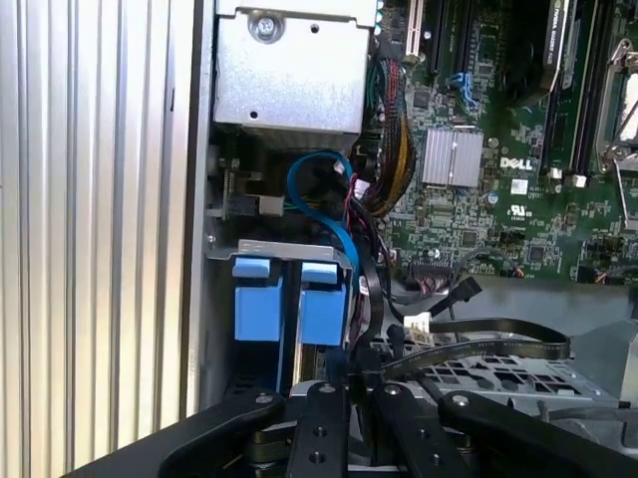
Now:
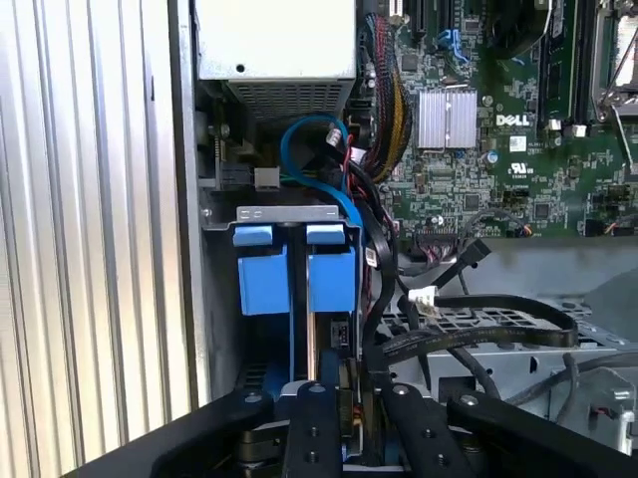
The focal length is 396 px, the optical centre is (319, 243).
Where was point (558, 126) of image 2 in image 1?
[559, 176]
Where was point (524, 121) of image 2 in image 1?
[528, 166]
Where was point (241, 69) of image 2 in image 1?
[254, 115]
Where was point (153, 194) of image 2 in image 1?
[163, 201]
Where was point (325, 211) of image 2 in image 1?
[321, 251]
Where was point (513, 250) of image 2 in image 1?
[506, 288]
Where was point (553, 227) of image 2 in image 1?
[546, 270]
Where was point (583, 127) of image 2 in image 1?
[583, 178]
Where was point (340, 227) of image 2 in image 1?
[333, 267]
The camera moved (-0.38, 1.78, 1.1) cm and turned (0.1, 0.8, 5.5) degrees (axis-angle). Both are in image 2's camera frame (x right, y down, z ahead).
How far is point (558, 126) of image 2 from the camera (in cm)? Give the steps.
In image 1: (559, 176)
Lens distortion: small
Without the rotation = (559, 176) rotated by (-0.1, -0.8, -5.5) degrees = (544, 155)
Shift in y = 155 − 126 = 29 px
Pixels from centre = 155 − 243 = -88 px
Depth = (focal length × move down − pixels from centre × move ahead) ÷ shift = (396 × 1.78 − (-88) × 1.1) ÷ 29 = (704.88 − (-96.8)) ÷ 29 = 801.68 ÷ 29 = 27.6 cm
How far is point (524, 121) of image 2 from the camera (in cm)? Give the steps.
In image 1: (528, 166)
Lens distortion: small
Without the rotation = (528, 166) rotated by (-0.1, -0.8, -5.5) degrees = (513, 148)
Shift in y = 148 − 121 = 27 px
Pixels from centre = 148 − 243 = -95 px
Depth = (focal length × move down − pixels from centre × move ahead) ÷ shift = (396 × 1.78 − (-95) × 1.1) ÷ 27 = (704.88 − (-104.5)) ÷ 27 = 809.38 ÷ 27 = 30.0 cm
